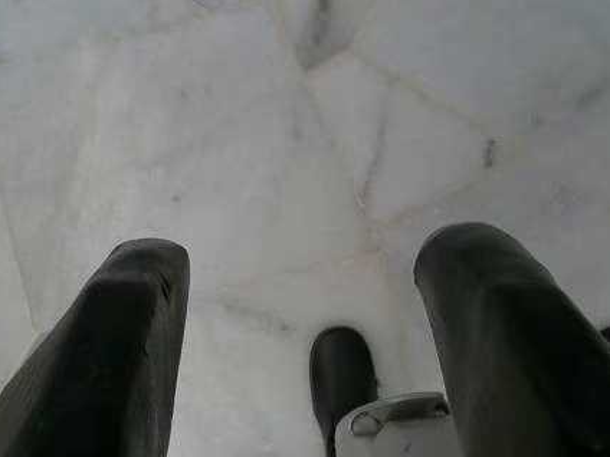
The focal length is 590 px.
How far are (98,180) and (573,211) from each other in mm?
534

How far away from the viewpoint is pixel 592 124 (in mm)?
675

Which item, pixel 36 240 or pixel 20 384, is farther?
pixel 36 240

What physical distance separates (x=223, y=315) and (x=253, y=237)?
0.093 m

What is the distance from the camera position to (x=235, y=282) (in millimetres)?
651

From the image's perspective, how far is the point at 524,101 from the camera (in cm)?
67.5

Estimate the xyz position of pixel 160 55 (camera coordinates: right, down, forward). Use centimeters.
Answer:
(-16.9, -20.2, 66.9)

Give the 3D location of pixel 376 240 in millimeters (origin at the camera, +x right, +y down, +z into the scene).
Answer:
(78, 13, 658)

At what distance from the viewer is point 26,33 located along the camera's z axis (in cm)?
66.8

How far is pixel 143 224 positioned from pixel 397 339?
1.020 feet

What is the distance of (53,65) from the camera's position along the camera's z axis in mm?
666

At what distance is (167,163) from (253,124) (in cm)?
10.8

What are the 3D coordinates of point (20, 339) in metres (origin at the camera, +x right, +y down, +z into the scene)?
(-0.323, 0.126, 0.644)

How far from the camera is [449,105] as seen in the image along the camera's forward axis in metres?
0.672

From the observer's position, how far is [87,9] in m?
0.672

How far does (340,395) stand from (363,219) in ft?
0.631

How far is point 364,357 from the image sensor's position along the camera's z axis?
0.635 metres

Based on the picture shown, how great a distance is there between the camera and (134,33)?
67.1cm

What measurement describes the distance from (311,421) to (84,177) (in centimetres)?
37.5

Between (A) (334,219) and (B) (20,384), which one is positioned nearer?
(B) (20,384)
